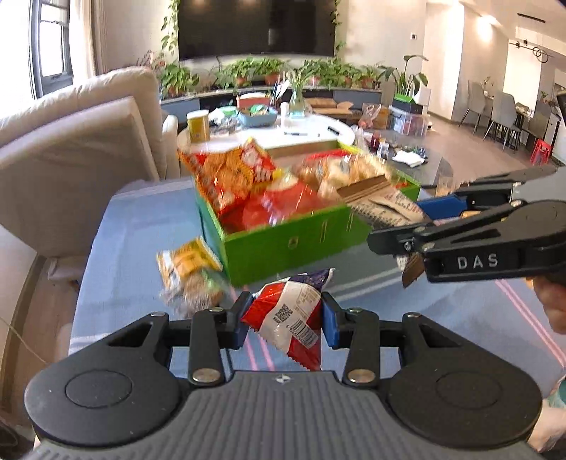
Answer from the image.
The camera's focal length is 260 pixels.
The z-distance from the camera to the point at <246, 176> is 0.314 m.
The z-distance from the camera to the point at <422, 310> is 0.248 m.
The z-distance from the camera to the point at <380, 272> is 0.293 m.
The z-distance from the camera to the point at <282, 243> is 0.268 m.
